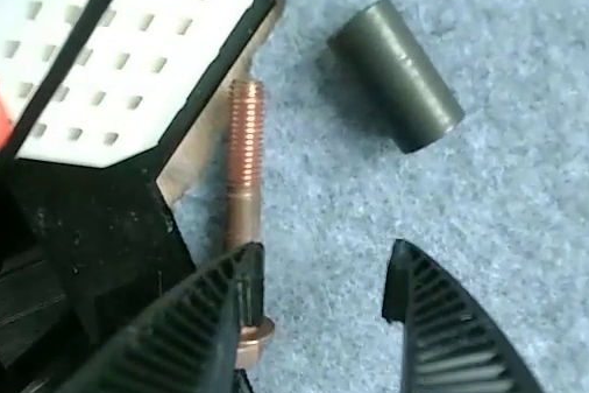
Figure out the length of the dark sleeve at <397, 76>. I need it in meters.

~0.034 m

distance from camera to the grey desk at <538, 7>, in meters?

~0.128 m

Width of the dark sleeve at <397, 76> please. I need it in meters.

~0.016 m

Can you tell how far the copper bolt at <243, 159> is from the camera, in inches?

~5.3 in

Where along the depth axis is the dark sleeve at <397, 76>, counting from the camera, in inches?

~4.7 in

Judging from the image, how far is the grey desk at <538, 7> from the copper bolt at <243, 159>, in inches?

~3.2 in

